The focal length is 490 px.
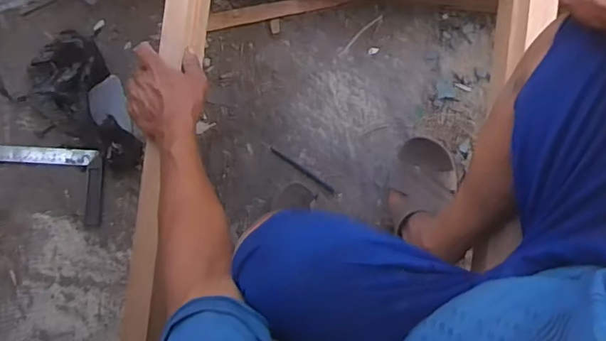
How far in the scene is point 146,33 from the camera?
87.3 cm

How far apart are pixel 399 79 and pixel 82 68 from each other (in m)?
0.536

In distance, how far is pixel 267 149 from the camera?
871 mm

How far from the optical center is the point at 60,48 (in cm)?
78.4

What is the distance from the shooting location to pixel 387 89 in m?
0.893

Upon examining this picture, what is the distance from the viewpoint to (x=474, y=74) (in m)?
0.892

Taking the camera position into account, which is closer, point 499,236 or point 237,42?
point 499,236

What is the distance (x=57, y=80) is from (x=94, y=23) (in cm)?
14.8

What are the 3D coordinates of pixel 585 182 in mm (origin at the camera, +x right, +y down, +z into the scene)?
(300, 12, 524)

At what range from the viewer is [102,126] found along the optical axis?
794 mm

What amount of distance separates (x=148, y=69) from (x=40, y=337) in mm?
469

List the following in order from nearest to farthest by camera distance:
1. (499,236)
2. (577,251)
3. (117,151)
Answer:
(577,251), (499,236), (117,151)

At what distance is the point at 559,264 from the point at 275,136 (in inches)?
20.12

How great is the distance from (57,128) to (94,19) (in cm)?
20.2

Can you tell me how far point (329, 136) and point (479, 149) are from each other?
0.301 metres

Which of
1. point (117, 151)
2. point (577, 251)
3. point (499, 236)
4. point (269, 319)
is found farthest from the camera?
point (117, 151)

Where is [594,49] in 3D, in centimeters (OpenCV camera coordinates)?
(29.7, -12.3, 50.3)

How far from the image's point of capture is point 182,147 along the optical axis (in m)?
0.594

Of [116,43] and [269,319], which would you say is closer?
[269,319]

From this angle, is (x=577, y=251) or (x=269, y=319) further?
(x=577, y=251)

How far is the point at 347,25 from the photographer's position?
889 mm

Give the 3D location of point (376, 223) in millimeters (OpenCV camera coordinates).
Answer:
(131, 94, 880)

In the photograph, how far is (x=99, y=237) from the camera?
840mm
